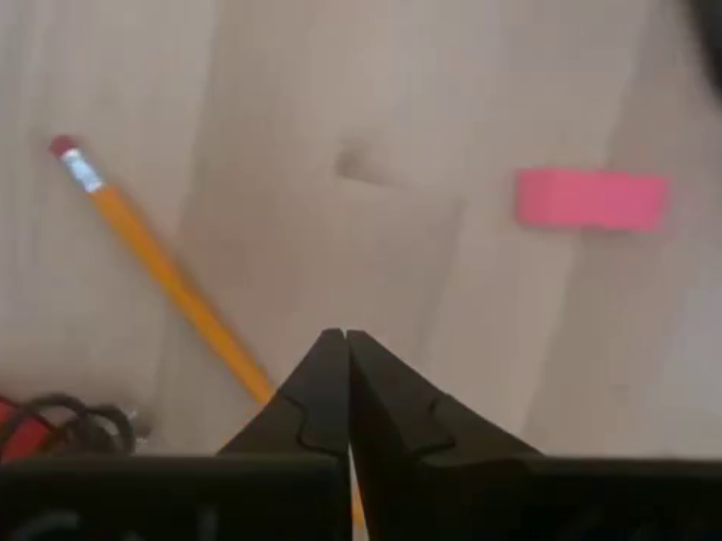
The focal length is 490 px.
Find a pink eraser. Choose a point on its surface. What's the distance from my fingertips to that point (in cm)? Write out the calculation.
Where the fingertips would meet: pixel (337, 353), depth ≈ 10.9 cm
Pink eraser: pixel (570, 197), depth ≈ 16.6 cm
Forward = object depth - fingertip depth = 16.6 - 10.9 = 5.7 cm
Right of the fingertips ≈ 8.5 cm
Down from the fingertips ≈ -4.3 cm
Distance = sqrt(forward^2 + right^2 + down^2) = sqrt(5.7^2 + 8.5^2 + (-4.3)^2) = 11.1 cm
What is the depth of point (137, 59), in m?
0.148
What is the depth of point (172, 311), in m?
0.159
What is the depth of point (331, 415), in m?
0.064
